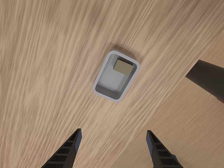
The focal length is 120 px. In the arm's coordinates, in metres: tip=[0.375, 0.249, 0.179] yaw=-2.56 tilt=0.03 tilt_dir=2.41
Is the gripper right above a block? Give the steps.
Block: pixel (123, 66)
Going straight down, the gripper lands at: (114, 71)
Error right in the picture ≈ 0.020 m
Error up in the picture ≈ 0.019 m
Picture right, in the arm's axes = (cos(yaw), sin(yaw)) = (cos(-2.56), sin(-2.56)) = (-0.836, -0.549)
Picture up, in the arm's axes = (-sin(yaw), cos(yaw)) = (0.549, -0.836)
Move = error right × picture right + error up × picture up = 0.020 × (-0.836, -0.549) + 0.019 × (0.549, -0.836) = (-0.006, -0.027) m
New position = tip + move = (0.375, 0.249) + (-0.006, -0.027) = (0.369, 0.222) m
Length of the move = √((-0.006)² + (-0.027)²) = 0.028 m
Lined up (within 0.02 m)? 0.028 ≥ 0.02, so no
